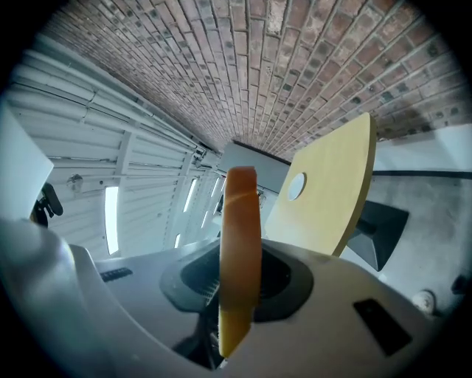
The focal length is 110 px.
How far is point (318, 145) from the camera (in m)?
0.456
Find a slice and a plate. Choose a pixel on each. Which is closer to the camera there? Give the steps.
Slice: at (240, 244), depth ≈ 6.8 cm
Plate: at (296, 186), depth ≈ 55.5 cm
Comparison: 6.8 < 55.5
Answer: slice
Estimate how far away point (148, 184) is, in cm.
215.7
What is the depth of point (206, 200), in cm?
501.8
